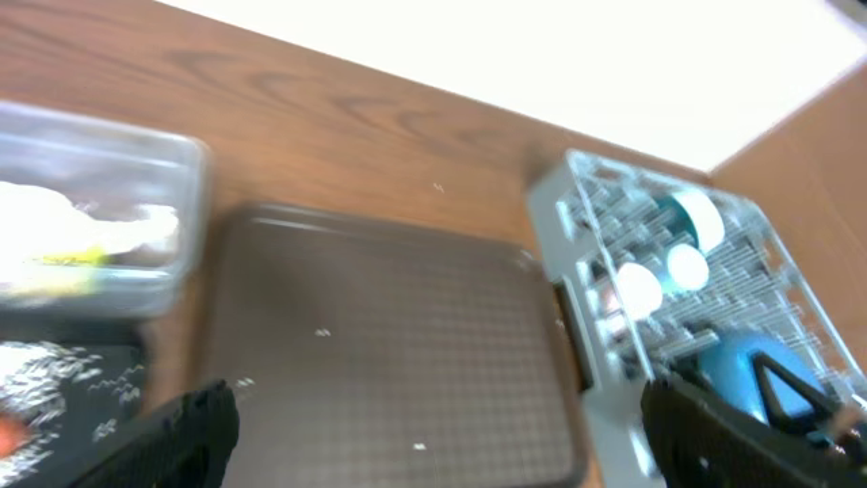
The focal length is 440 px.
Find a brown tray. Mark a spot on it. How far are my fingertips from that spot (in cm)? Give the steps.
Where the fingertips would meet: at (432, 400), depth ~ 9.5 cm
Brown tray: at (384, 350), depth ~ 45.1 cm
Ahead = object depth - fingertip depth = 45.1 - 9.5 = 35.6 cm
Right of the fingertips ~ -5.4 cm
Down from the fingertips ~ 7.5 cm
Distance = sqrt(ahead**2 + right**2 + down**2) = sqrt(35.6**2 + (-5.4)**2 + 7.5**2) = 36.8 cm
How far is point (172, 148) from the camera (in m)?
0.372
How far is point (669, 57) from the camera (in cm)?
76.3
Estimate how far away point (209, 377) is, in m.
0.369
